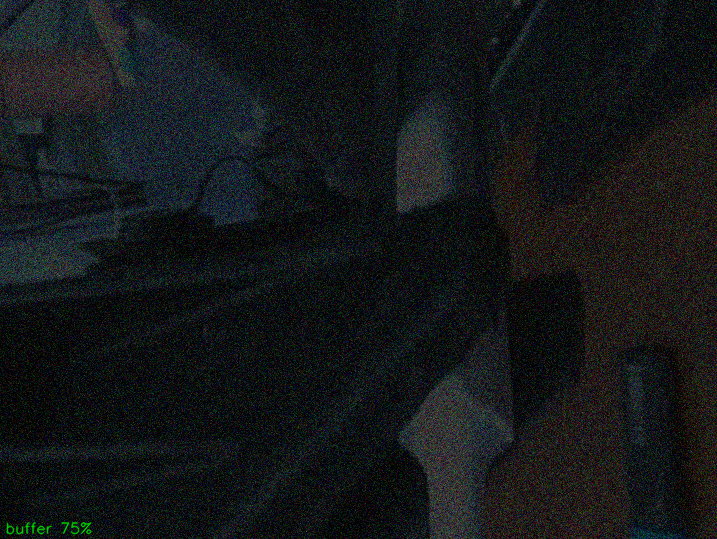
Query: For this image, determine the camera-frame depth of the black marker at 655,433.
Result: Approximately 34.7 centimetres.
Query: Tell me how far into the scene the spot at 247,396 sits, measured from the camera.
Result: Approximately 10.5 centimetres.
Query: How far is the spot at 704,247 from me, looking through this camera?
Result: Approximately 32.8 centimetres.
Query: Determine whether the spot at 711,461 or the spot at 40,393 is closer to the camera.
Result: The spot at 40,393.
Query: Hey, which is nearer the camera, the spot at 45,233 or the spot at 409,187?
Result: The spot at 409,187.
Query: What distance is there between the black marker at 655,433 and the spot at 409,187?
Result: Approximately 27.0 centimetres.
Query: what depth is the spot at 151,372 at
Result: Approximately 11.9 centimetres.
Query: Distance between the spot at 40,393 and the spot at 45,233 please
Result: Approximately 78.7 centimetres.
